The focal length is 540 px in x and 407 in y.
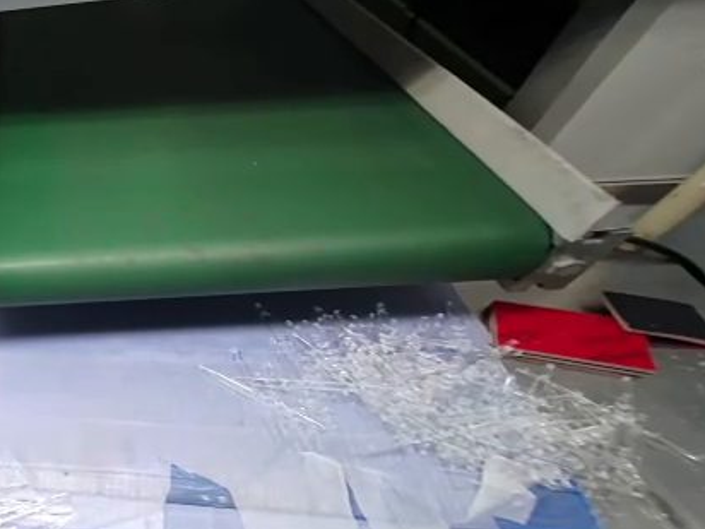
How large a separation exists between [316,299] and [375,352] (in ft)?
0.316

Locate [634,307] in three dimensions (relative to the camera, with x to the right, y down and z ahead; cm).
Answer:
(22.0, 5.7, 68.9)

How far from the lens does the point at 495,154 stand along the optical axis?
1.847 feet

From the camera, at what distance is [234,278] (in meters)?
0.437

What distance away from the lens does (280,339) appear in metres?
0.540

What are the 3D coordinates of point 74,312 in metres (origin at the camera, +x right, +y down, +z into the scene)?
(-0.236, 0.056, 0.489)

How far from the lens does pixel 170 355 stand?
1.606 feet

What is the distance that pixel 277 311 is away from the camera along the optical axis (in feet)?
1.868

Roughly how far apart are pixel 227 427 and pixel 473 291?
31.7cm

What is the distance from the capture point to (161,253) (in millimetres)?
411

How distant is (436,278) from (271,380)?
0.526 ft

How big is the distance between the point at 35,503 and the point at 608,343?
51.1 cm

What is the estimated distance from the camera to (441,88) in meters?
0.624

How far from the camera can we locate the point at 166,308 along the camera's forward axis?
529 mm

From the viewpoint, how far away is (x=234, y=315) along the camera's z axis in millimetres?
552

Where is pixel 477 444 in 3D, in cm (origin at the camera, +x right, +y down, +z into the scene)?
(8.4, 17.3, 48.5)
